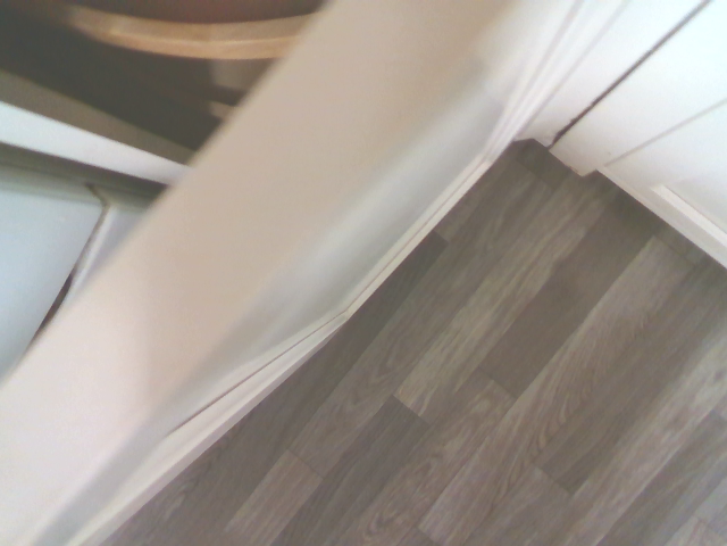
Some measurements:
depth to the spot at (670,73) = 487 millimeters
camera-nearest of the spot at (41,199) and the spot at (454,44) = The spot at (454,44)
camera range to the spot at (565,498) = 902 millimeters
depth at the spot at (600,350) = 889 millimeters
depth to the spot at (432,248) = 902 millimeters
